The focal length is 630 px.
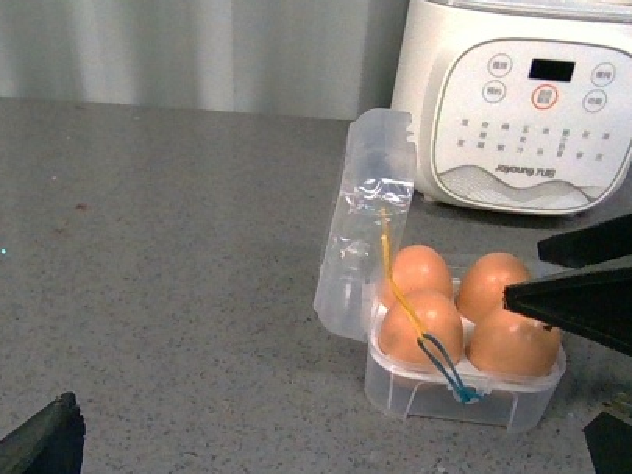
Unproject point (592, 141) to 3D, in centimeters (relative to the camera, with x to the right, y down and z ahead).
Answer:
(21.2, -7.3, 49.8)

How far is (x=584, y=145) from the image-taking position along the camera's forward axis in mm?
499

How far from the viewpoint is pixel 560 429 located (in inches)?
12.86

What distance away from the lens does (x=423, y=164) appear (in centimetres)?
53.1

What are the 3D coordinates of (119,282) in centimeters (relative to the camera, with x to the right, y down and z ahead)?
(-13.4, 3.1, 41.6)

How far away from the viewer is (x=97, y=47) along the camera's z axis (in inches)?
29.38

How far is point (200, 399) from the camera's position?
322 mm

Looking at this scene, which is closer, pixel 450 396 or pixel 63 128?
pixel 450 396

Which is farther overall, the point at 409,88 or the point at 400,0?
the point at 400,0

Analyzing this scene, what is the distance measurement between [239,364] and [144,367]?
54 millimetres

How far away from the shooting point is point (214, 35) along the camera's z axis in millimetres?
741

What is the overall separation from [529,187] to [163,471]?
0.371m

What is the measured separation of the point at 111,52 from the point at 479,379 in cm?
62.2

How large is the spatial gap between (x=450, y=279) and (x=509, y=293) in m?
0.074

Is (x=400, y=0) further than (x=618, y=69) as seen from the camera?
Yes

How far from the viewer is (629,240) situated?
31.6 cm

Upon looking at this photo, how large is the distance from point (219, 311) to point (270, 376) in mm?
71

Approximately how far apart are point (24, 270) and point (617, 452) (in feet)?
1.347

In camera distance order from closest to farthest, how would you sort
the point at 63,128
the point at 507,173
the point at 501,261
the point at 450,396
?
the point at 450,396 → the point at 501,261 → the point at 507,173 → the point at 63,128

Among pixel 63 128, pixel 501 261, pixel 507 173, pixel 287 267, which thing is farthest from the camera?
pixel 63 128

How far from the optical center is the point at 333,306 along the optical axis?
0.308 meters

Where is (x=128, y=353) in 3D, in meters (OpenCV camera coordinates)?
(-0.108, 0.067, 0.351)

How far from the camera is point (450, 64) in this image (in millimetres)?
489
